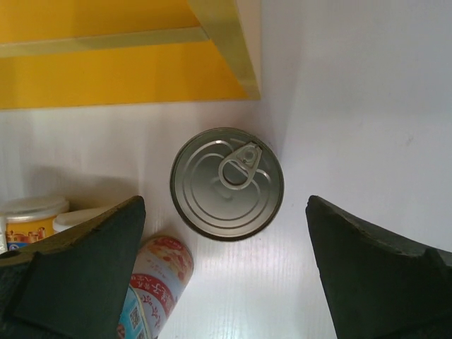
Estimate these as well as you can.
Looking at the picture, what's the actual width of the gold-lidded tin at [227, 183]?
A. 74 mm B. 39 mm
A
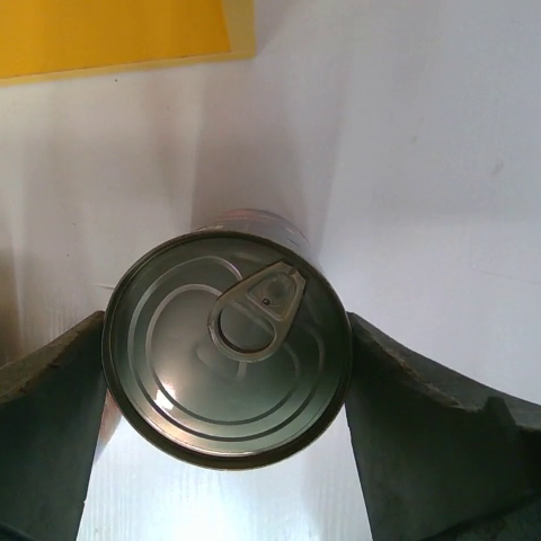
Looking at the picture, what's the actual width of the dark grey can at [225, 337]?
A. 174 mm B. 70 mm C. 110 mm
B
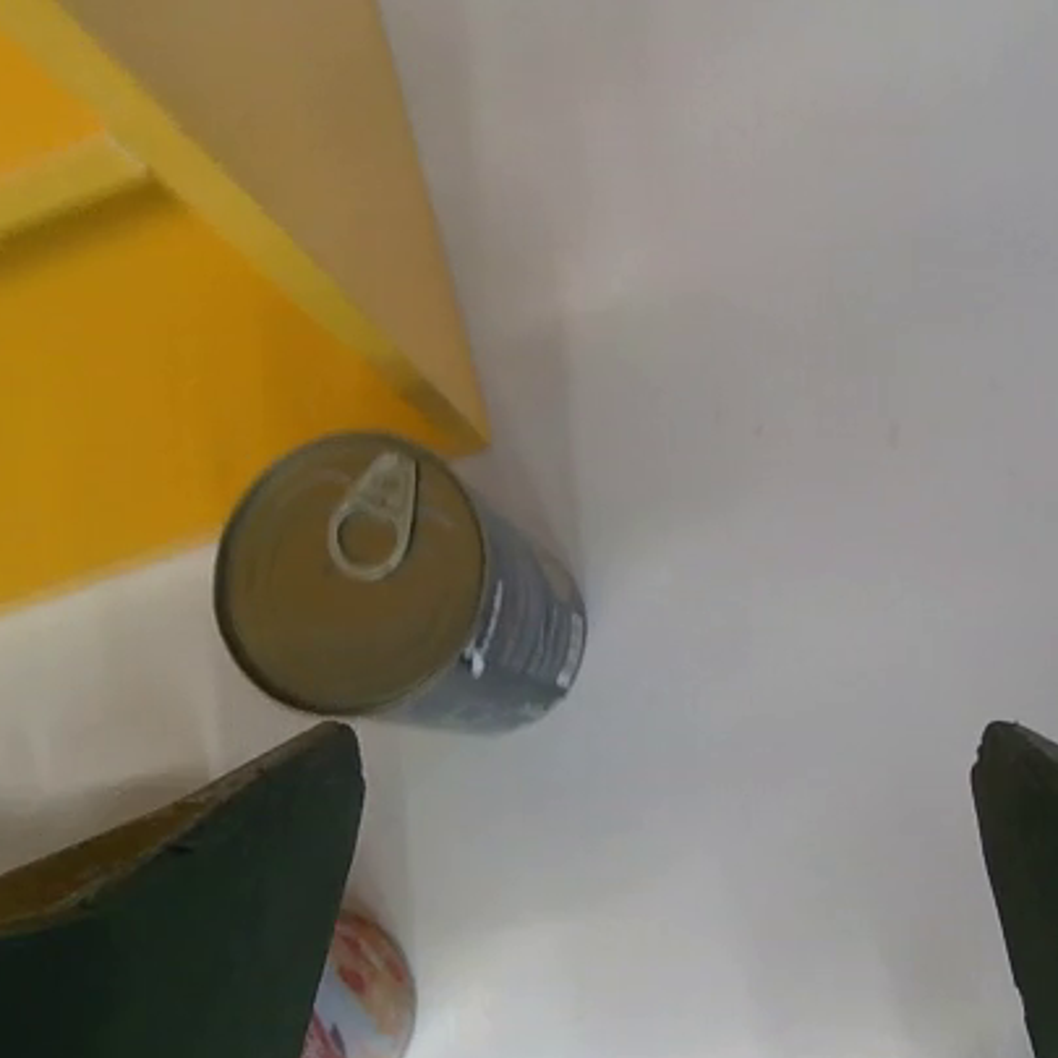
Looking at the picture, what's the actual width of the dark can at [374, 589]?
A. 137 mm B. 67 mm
B
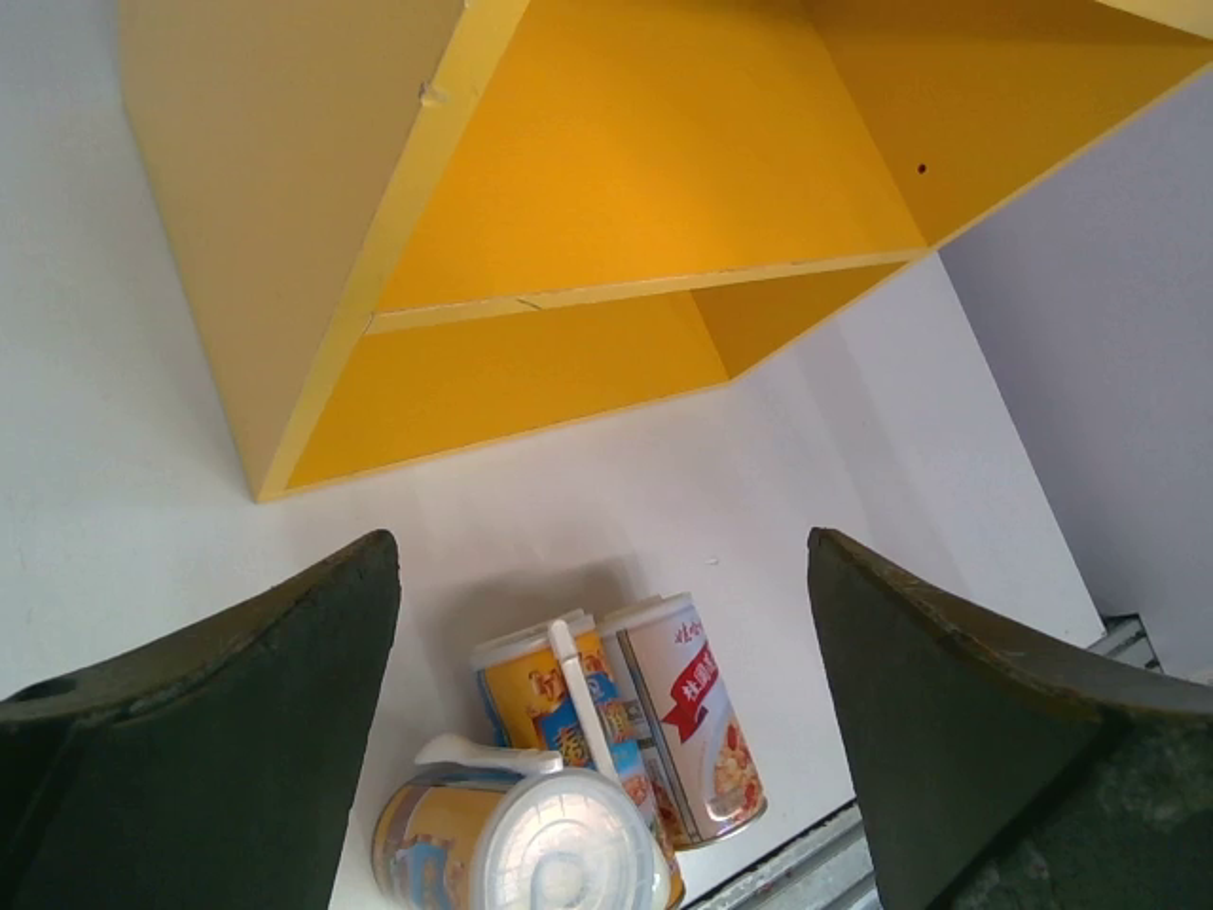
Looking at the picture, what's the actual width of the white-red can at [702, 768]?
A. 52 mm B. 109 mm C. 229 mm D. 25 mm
A
